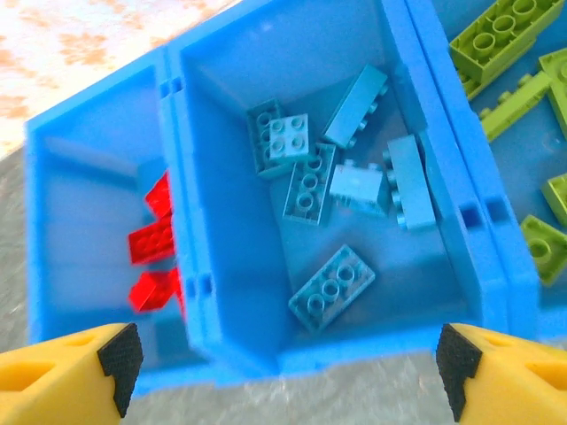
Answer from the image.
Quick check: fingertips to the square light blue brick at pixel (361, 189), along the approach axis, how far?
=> about 13.3 cm
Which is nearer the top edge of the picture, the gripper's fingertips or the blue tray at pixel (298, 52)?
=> the blue tray at pixel (298, 52)
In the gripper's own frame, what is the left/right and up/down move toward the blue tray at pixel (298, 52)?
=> right by 0.8 cm, then up by 6.5 cm
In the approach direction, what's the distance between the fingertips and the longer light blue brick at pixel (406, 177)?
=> about 15.9 cm
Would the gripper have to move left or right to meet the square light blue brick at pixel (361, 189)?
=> right
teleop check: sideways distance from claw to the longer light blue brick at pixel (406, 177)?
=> right by 8.3 cm
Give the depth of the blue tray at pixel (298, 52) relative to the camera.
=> about 26.1 cm
